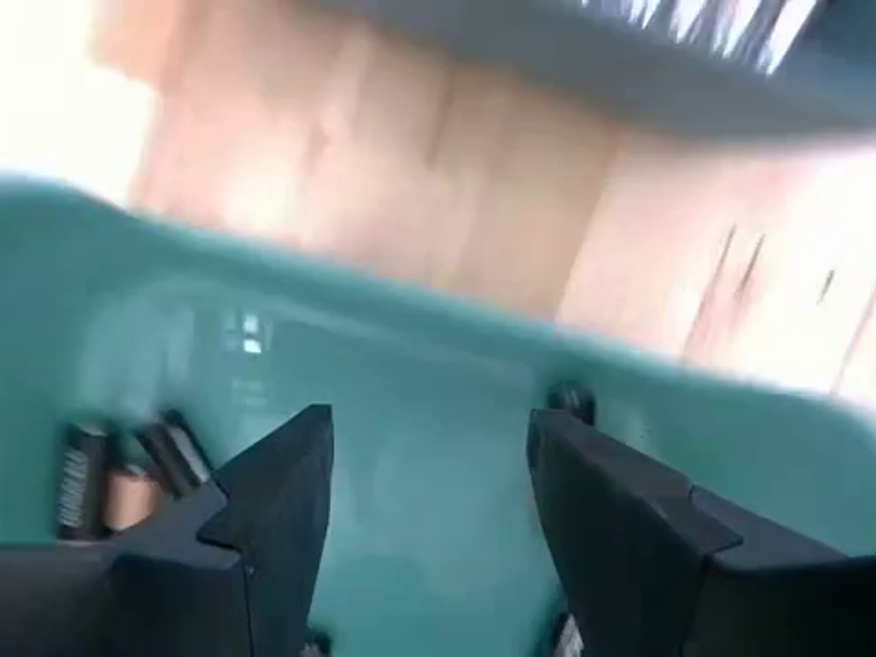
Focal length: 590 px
Question: What lateral offset do the fingertips have to make up to be aligned with the lighter teal bin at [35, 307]? Tell me briefly.
Answer: 9.3 cm left, roughly.

Question: How far forward along the gripper's axis does the lighter teal bin sit relative to the gripper's fingertips? Tell me briefly.
Answer: 3.6 cm.

